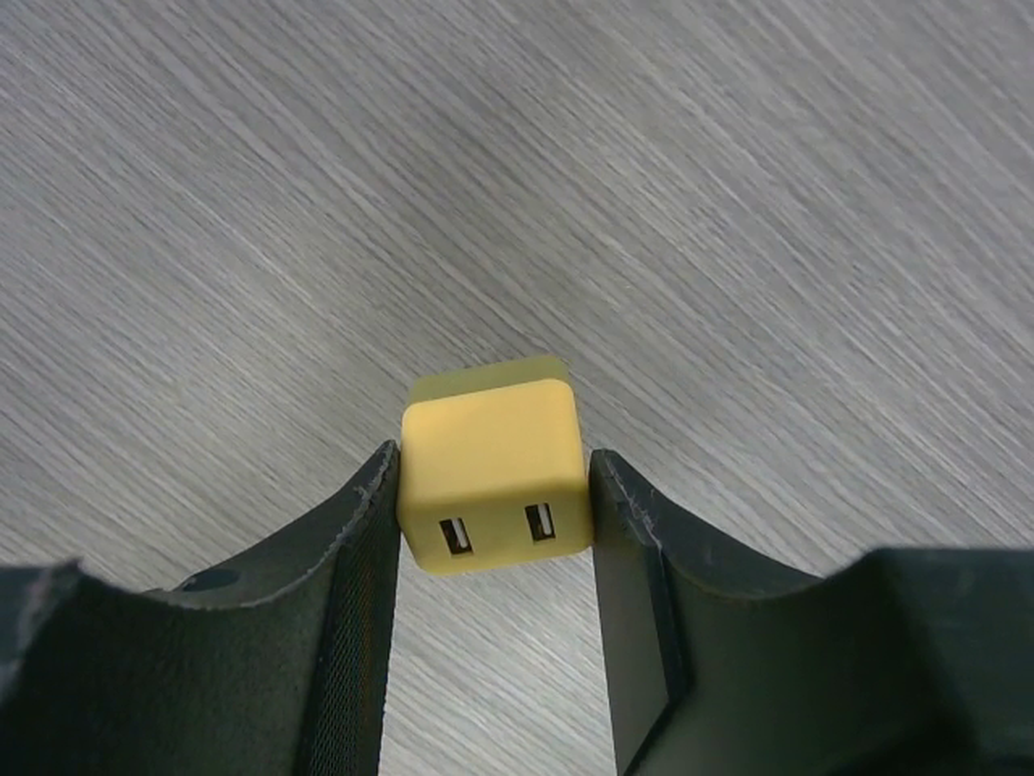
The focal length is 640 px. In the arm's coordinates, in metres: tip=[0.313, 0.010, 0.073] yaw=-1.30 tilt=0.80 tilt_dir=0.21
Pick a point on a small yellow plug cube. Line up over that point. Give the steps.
Small yellow plug cube: pixel (490, 453)
Where the gripper would land: (504, 469)
Offset right in the picture ≈ -0.003 m
Offset up in the picture ≈ 0.006 m
Picture right, in the arm's axes = (cos(yaw), sin(yaw)) = (cos(-1.30), sin(-1.30)) = (0.267, -0.964)
Picture up, in the arm's axes = (-sin(yaw), cos(yaw)) = (0.964, 0.267)
Move = offset right × picture right + offset up × picture up = -0.003 × (0.267, -0.964) + 0.006 × (0.964, 0.267) = (0.005, 0.004) m
Target = tip + move = (0.313, 0.010) + (0.005, 0.004) = (0.318, 0.014) m
Length of the move = √(0.005² + 0.004²) = 0.006 m
Lined up before moving (within 0.02 m)? 0.006 < 0.02, so yes
